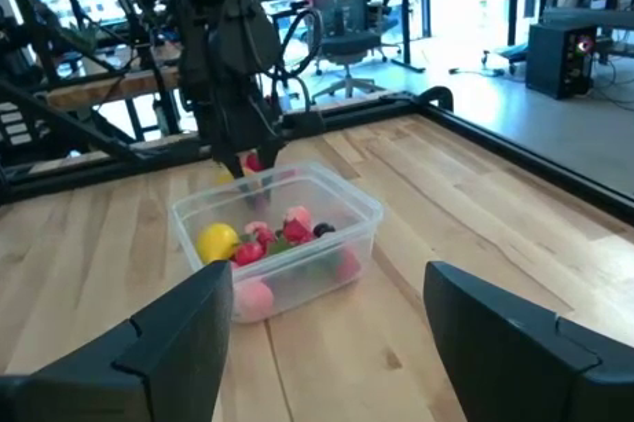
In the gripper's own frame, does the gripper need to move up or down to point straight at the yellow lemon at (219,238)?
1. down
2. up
1
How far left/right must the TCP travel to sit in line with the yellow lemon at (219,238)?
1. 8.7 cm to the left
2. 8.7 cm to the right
1
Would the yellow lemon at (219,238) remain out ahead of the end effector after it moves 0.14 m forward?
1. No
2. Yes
2
